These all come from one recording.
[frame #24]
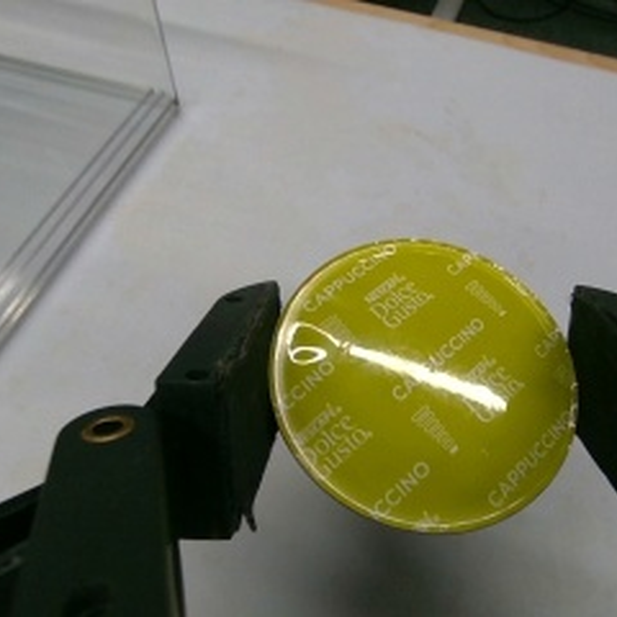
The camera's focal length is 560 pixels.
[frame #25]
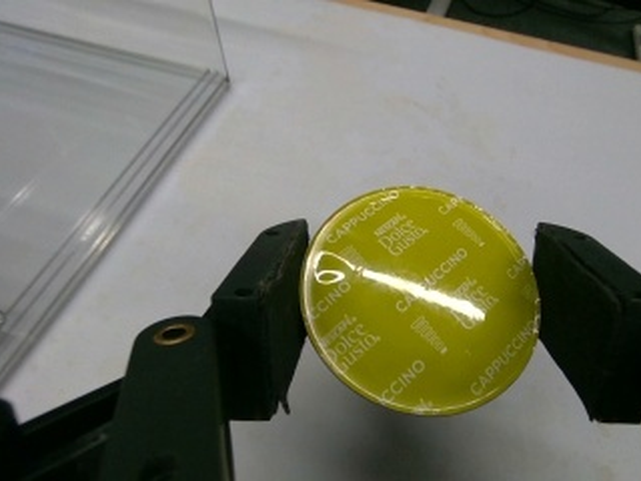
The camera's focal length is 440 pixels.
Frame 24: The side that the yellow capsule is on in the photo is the right.
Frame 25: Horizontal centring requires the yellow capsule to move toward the left.
